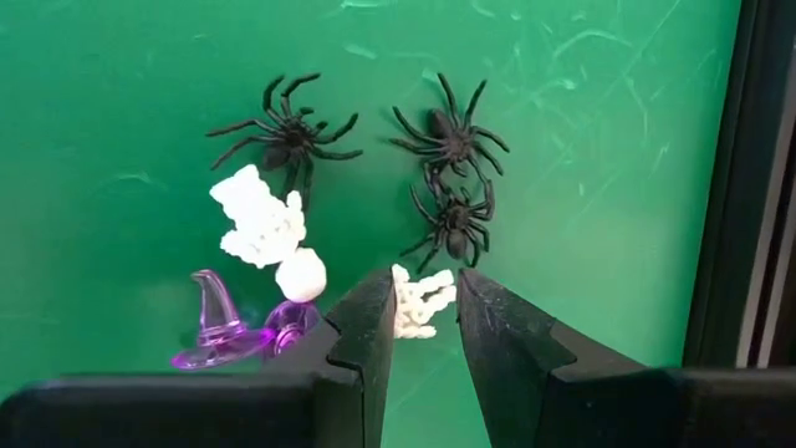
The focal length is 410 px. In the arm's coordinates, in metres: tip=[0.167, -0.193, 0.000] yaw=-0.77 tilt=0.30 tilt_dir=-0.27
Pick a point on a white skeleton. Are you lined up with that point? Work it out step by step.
White skeleton: at (421, 300)
Going straight down, the gripper lands at: (427, 283)
Error right in the image ≈ -0.002 m
Error up in the image ≈ -0.005 m
Image right, in the arm's axes = (cos(yaw), sin(yaw)) = (cos(-0.77), sin(-0.77)) = (0.718, -0.696)
Image up, in the arm's axes = (-sin(yaw), cos(yaw)) = (0.696, 0.718)
Move = error right * image right + error up * image up = -0.002 * (0.718, -0.696) + (-0.005) * (0.696, 0.718) = (-0.005, -0.002) m
Target = tip + move = (0.167, -0.193) + (-0.005, -0.002) = (0.162, -0.195) m
Distance to move = sqrt((-0.005)^2 + (-0.002)^2) = 0.005 m
Lined up (within 0.02 m)? 0.005 < 0.02, so yes
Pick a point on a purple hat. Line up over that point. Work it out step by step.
Purple hat: at (214, 326)
Going straight down, the gripper lands at: (427, 283)
Error right in the image ≈ -0.057 m
Error up in the image ≈ -0.006 m
Image right, in the arm's axes = (cos(yaw), sin(yaw)) = (cos(-0.77), sin(-0.77)) = (0.718, -0.696)
Image up, in the arm's axes = (-sin(yaw), cos(yaw)) = (0.696, 0.718)
Move = error right * image right + error up * image up = -0.057 * (0.718, -0.696) + (-0.006) * (0.696, 0.718) = (-0.045, 0.035) m
Target = tip + move = (0.167, -0.193) + (-0.045, 0.035) = (0.122, -0.158) m
Distance to move = sqrt((-0.045)^2 + 0.035^2) = 0.057 m
Lined up to begin with (within 0.02 m)? 0.057 >= 0.02, so no
